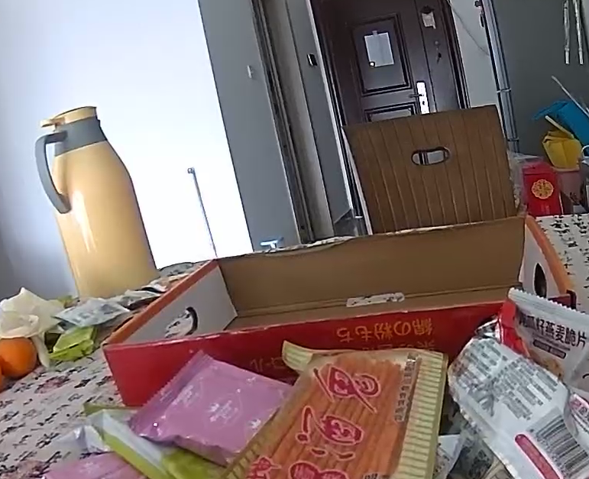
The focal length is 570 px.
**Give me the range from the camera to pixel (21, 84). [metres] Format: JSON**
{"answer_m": 3.252}

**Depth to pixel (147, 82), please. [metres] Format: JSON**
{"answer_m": 3.030}

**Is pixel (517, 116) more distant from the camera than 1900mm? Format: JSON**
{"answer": true}

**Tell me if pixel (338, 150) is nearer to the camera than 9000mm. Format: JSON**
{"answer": true}

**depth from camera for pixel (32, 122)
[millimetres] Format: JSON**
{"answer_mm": 3296}

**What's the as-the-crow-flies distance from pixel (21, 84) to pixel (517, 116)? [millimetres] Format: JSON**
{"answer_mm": 2964}

